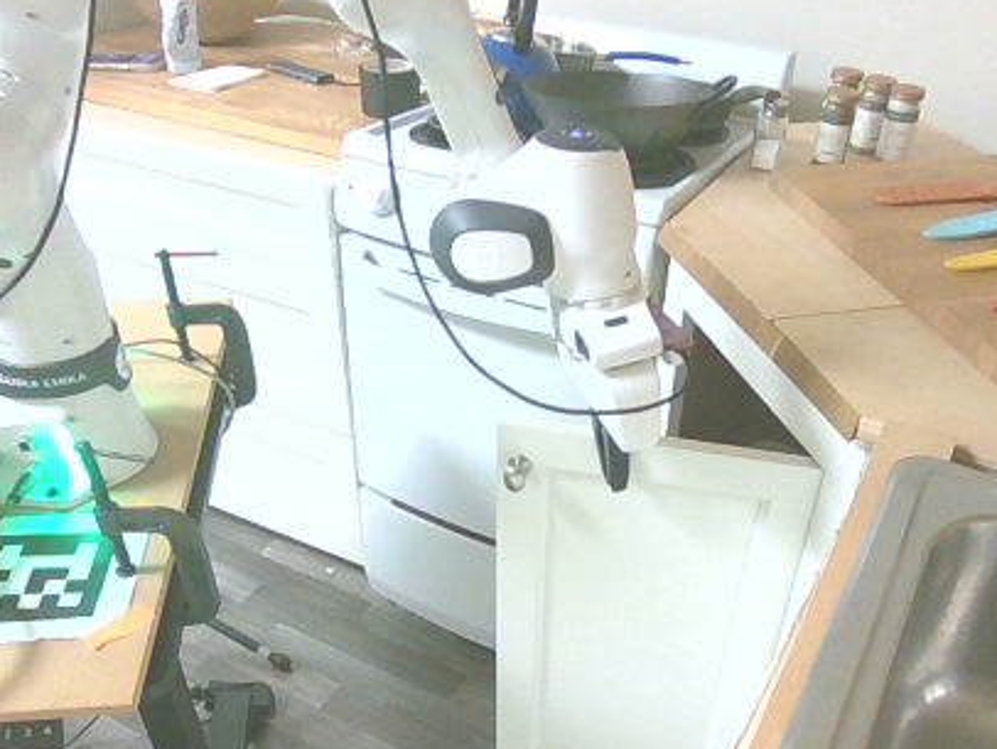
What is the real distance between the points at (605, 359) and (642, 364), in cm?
3.4
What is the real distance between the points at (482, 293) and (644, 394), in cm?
16.3
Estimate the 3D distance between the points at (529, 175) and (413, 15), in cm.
14.5
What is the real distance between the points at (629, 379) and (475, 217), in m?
0.185
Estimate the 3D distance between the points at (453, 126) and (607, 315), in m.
0.222
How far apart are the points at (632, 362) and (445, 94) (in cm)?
28.5
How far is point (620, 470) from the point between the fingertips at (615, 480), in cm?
2.0
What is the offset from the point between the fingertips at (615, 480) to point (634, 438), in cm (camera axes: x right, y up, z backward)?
0.7, 3.6, 14.2
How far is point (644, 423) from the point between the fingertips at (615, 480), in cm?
15.5
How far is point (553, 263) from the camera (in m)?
0.806
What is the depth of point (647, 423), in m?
0.839
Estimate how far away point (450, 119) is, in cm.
85.7
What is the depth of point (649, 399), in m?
0.830
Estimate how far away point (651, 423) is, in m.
0.841
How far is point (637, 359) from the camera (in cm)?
82.7
